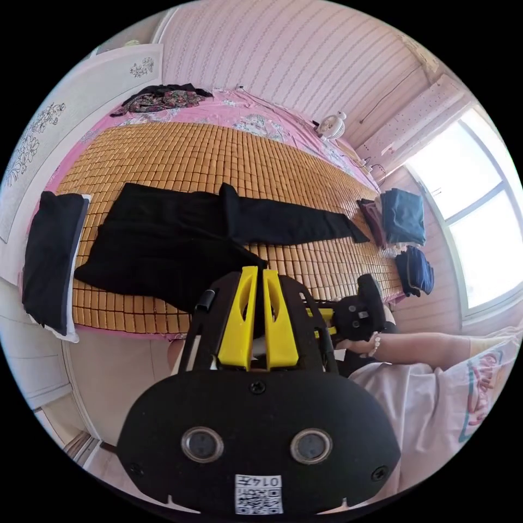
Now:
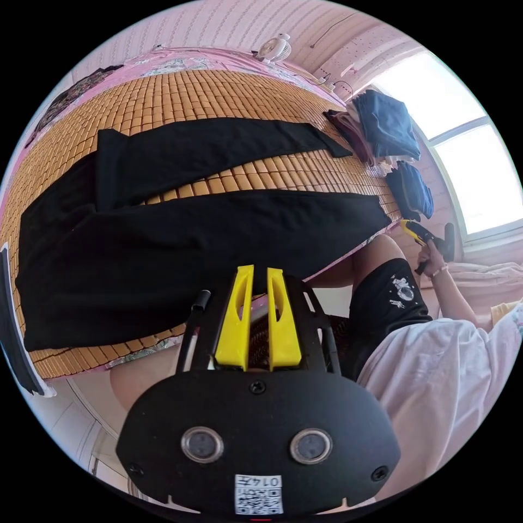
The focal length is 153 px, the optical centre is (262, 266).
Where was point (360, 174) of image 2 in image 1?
[372, 256]
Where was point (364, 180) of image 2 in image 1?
[375, 261]
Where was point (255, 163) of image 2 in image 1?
[308, 243]
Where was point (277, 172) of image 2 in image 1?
[318, 251]
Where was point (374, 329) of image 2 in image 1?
[360, 363]
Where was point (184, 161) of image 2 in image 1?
[272, 231]
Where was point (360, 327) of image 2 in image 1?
[351, 362]
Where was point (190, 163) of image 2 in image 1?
[275, 234]
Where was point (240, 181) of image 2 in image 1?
[299, 253]
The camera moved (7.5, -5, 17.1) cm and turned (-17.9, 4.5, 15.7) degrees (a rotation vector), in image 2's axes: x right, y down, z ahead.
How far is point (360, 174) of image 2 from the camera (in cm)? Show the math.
In image 1: (372, 256)
Lens distortion: too large to triangulate
Estimated depth ≈ 39.7 cm
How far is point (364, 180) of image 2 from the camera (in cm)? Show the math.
In image 1: (375, 261)
Lens distortion: too large to triangulate
Estimated depth ≈ 40.1 cm
